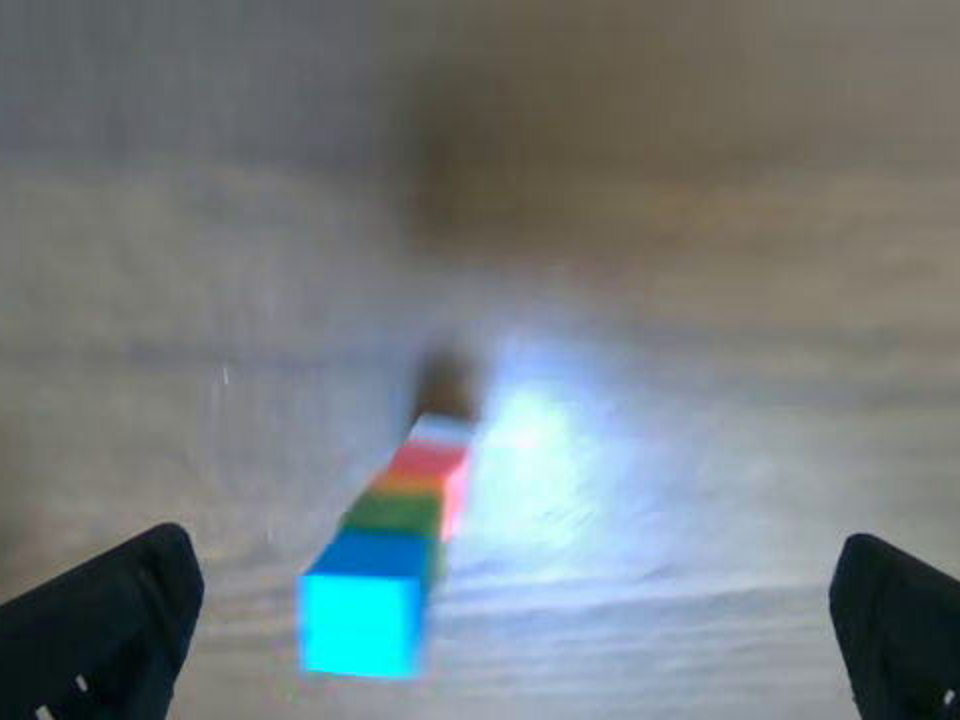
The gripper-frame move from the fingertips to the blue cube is 3.8 cm to the left, 5.1 cm down and 4.4 cm forward.
